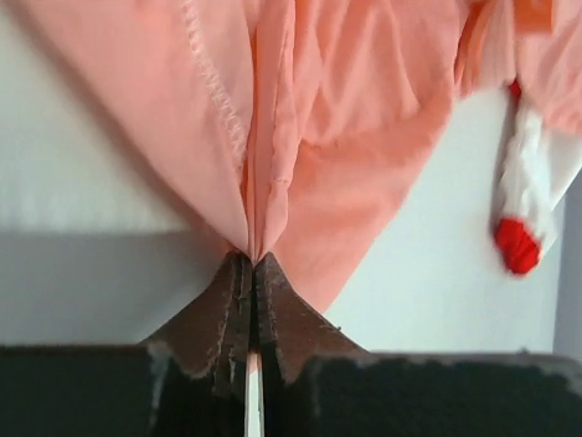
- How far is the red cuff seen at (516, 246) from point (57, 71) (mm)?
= 356
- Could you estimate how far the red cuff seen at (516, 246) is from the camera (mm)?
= 378
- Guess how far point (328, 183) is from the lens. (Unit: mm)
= 173
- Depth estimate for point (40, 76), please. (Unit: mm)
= 104
